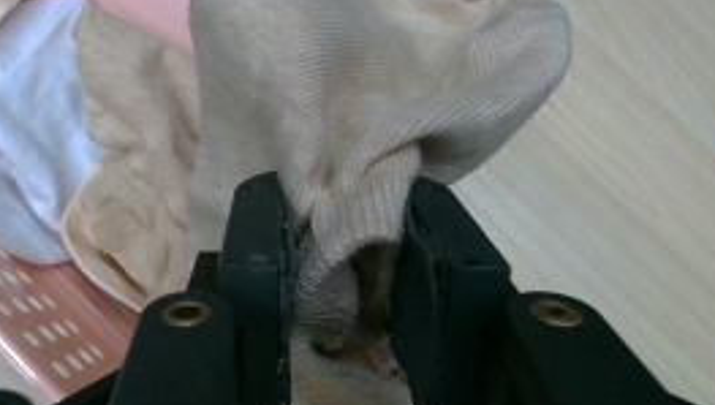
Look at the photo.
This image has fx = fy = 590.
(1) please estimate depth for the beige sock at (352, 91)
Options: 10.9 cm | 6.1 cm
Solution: 10.9 cm
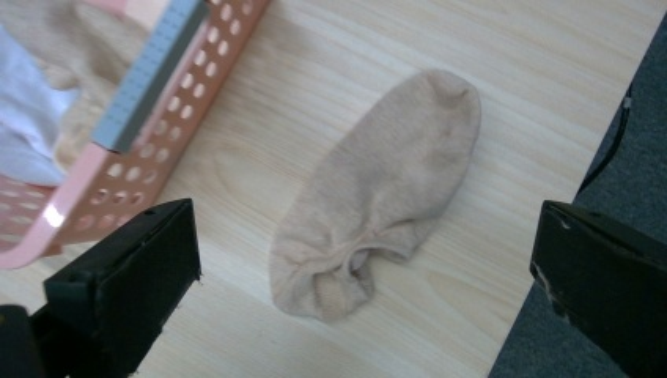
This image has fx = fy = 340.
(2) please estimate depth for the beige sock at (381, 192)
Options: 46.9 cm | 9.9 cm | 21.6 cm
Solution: 21.6 cm
